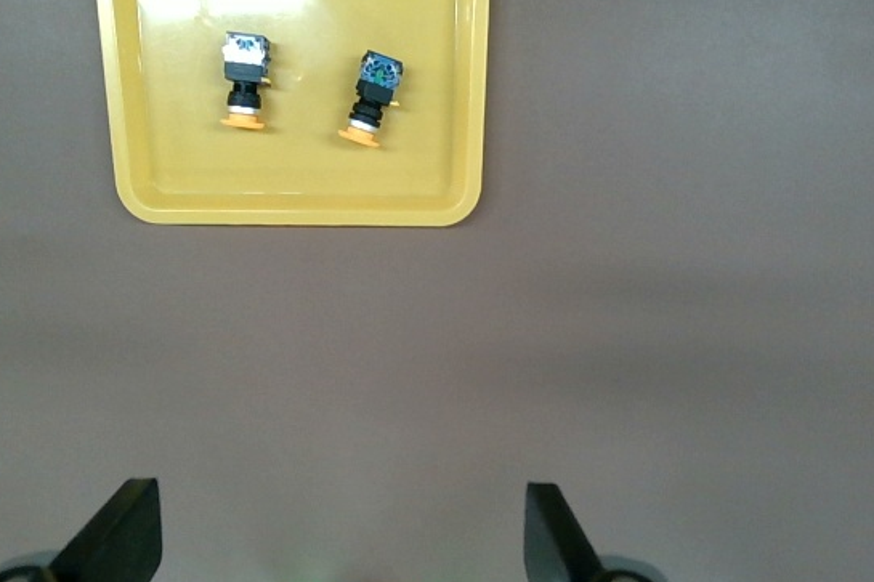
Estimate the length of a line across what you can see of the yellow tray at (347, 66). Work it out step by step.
Real size ≈ 33.4 cm
Endpoints: (105, 66), (485, 66)
Size in the image = 485 - 105 = 380 px
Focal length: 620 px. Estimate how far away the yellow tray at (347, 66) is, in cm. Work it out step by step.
Distance from the camera = focal length · real size / size in the image = 620 · 33.4 / 380 = 54.5 cm
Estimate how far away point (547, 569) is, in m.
0.13
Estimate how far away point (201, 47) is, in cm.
56.1
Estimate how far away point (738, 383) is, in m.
0.63
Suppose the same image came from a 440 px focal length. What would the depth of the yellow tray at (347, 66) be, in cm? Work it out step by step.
Distance from the camera = focal length · real size / size in the image = 440 · 33.4 / 380 = 38.7 cm
